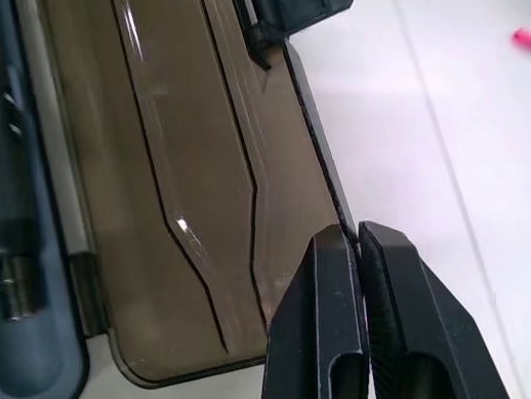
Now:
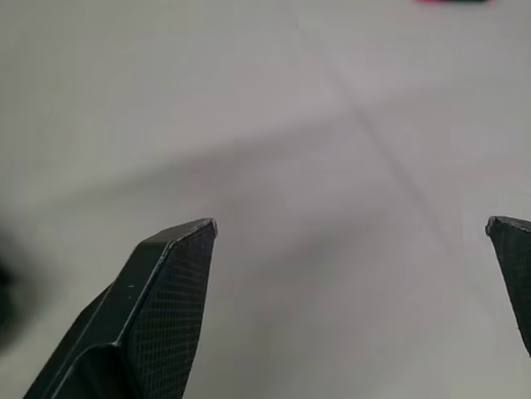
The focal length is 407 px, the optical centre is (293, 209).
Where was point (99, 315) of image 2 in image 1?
on the gripper
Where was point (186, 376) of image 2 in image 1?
on the gripper
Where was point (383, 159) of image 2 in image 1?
[456, 199]
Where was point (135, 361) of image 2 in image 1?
on the gripper
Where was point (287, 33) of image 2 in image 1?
[397, 32]
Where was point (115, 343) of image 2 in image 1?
on the gripper
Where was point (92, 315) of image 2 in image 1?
on the gripper
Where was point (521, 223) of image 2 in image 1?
on the gripper
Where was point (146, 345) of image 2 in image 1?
on the gripper
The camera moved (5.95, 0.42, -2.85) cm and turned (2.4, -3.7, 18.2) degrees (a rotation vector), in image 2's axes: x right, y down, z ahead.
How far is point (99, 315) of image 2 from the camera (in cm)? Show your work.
Match in image 1: it moves with the camera, so can't triangulate
Estimated depth ≈ 6.1 cm
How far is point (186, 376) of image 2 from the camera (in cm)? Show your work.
Match in image 1: it moves with the camera, so can't triangulate
Estimated depth ≈ 8.0 cm
